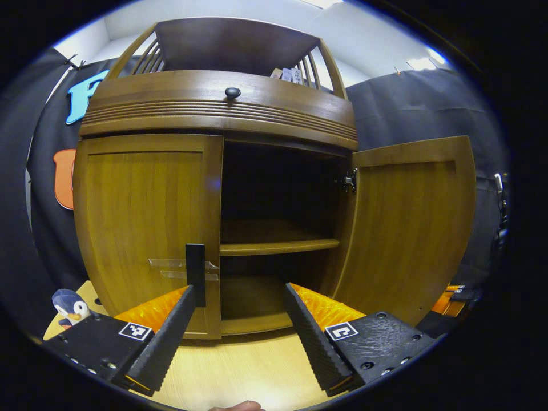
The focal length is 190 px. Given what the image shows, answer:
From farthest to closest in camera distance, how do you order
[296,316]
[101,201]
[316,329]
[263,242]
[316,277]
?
[316,277] → [263,242] → [101,201] → [296,316] → [316,329]

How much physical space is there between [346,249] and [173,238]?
0.352m

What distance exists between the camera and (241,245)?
0.314 metres

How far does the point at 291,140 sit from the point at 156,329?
33.3cm

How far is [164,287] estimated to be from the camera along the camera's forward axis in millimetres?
244

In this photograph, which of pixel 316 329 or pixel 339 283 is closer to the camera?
pixel 316 329

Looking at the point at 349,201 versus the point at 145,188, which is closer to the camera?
the point at 145,188

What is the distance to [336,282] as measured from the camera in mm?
392

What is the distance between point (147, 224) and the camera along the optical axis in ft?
0.735

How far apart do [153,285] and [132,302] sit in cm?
7.6

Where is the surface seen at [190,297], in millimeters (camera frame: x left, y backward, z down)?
(63, -117, 84)

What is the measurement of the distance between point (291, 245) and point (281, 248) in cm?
2.6

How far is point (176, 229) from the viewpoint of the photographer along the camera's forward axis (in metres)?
0.244

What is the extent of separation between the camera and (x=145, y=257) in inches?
8.91

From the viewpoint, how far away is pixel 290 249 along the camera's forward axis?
12.85 inches

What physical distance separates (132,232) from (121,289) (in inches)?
5.36

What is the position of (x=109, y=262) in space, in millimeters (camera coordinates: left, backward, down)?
(267, -198, 110)

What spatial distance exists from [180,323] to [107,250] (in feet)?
0.768

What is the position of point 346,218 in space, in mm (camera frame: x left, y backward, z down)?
(-163, -389, 32)

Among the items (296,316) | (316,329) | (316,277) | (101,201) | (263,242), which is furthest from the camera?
(316,277)

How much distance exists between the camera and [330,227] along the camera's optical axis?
433 millimetres

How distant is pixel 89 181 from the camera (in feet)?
0.555

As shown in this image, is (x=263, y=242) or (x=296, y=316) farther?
(x=263, y=242)
